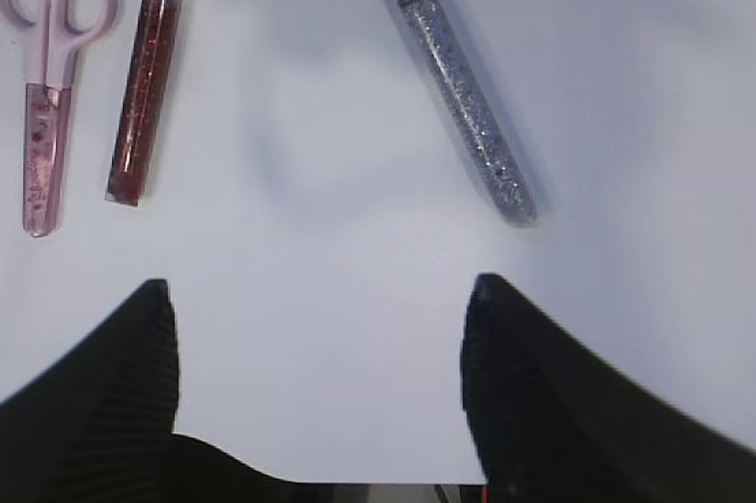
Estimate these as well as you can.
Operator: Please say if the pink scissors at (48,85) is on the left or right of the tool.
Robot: Left, judging by the image.
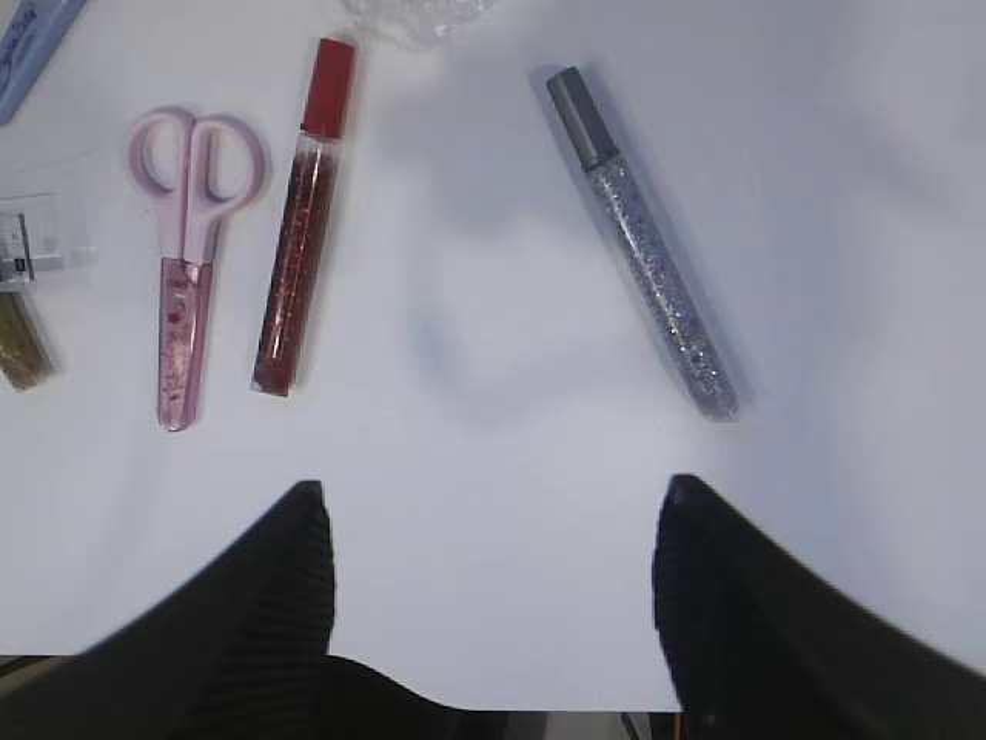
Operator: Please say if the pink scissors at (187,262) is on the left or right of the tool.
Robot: Left, judging by the image.
